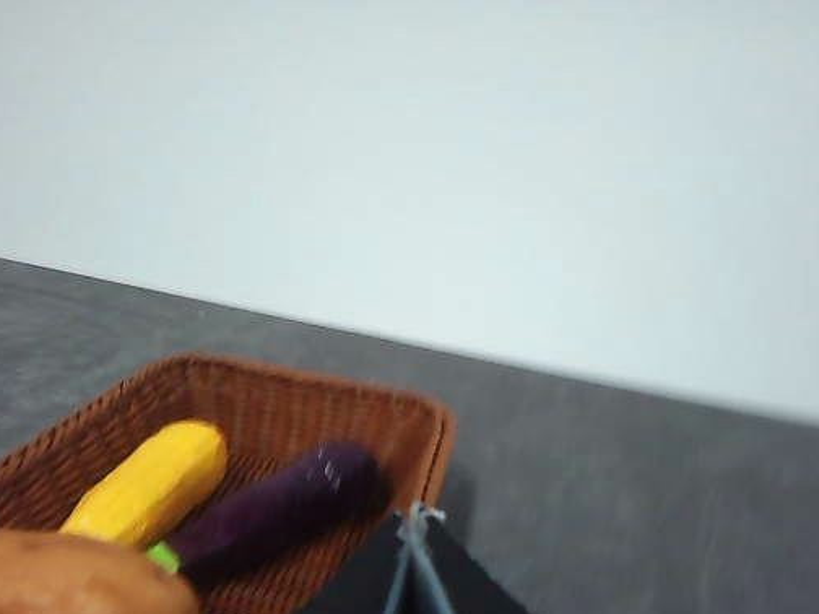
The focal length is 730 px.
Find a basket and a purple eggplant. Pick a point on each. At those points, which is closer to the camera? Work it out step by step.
Basket: pixel (273, 413), depth: about 47.5 cm
Purple eggplant: pixel (332, 486), depth: about 38.6 cm
Comparison: 38.6 < 47.5
Closer: purple eggplant
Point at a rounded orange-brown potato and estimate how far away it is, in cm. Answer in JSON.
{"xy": [39, 593], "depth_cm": 25.4}
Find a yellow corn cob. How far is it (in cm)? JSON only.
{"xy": [176, 466], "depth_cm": 37.6}
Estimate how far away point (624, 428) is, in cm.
66.3
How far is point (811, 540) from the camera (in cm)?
51.9
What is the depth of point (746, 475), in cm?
60.5
